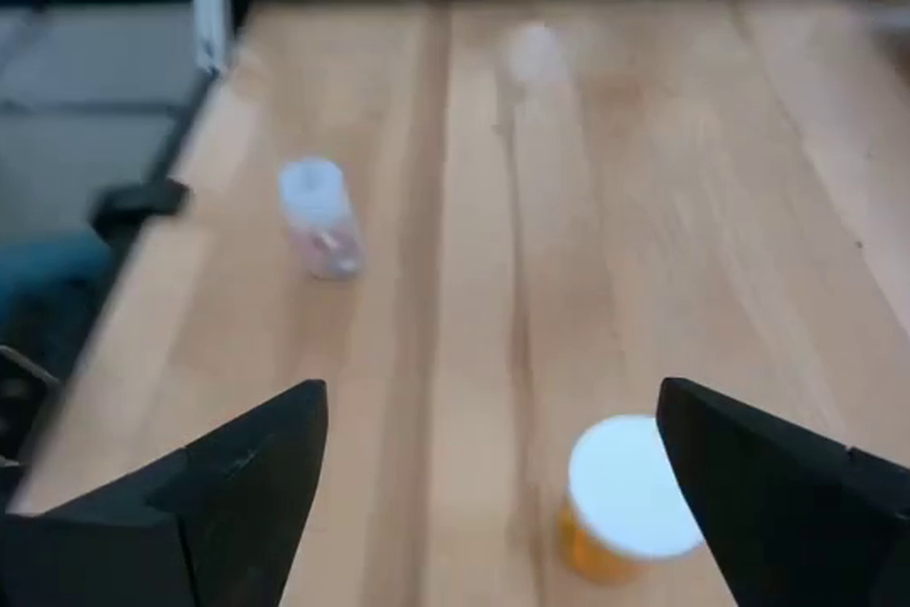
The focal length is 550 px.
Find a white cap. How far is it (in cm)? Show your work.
Position in the image: (632, 513)
Edge pixels: (597, 423), (652, 559)
Size in pixels = √((652 - 597)² + (559 - 423)²) = 147 px
Physical size ≈ 4.3 cm
Distance = focal length × physical size / size in pixels = 550 × 4.3 / 147 = 16.1 cm
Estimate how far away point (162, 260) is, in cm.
32.0
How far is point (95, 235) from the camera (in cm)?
34.1
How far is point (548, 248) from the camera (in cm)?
31.2
